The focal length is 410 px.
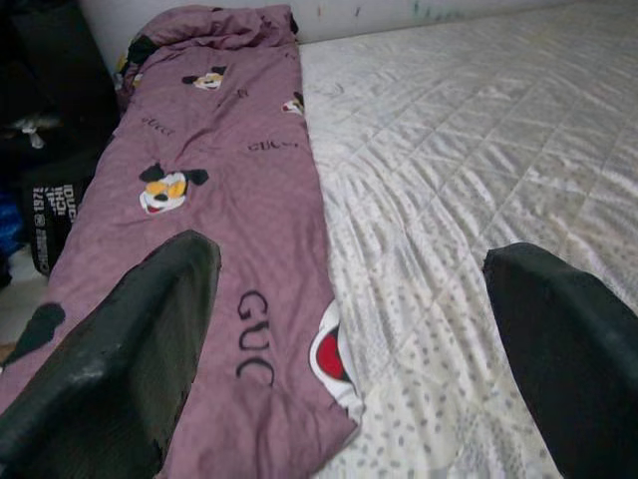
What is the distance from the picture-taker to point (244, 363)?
43.6 centimetres

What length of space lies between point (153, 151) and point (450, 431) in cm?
71.9

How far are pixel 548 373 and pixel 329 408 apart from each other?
0.349 meters

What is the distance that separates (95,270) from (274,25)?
0.881 m

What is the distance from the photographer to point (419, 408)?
15.81 inches

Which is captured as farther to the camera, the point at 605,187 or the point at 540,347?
the point at 605,187

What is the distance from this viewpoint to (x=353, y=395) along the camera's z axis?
1.341 ft

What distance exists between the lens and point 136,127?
34.87 inches

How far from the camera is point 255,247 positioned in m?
0.570

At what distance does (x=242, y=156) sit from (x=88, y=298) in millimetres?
364

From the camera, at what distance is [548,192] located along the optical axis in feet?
2.034

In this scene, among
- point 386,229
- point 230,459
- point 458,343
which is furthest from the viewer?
point 386,229

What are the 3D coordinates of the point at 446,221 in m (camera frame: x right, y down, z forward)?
(0.187, -0.022, 0.599)

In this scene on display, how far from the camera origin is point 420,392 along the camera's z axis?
41.4cm

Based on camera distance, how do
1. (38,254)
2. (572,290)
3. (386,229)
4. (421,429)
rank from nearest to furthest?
(572,290), (421,429), (386,229), (38,254)

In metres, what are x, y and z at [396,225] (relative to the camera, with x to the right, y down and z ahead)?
(0.115, -0.017, 0.605)

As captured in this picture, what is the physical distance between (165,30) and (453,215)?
100.2 centimetres

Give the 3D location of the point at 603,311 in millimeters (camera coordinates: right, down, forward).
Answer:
(46, 12, 66)

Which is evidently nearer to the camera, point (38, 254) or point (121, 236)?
point (121, 236)

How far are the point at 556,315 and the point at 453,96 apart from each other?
920 mm

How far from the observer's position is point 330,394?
404mm

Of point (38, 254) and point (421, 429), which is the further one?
point (38, 254)

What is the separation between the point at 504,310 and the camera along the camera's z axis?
0.094m
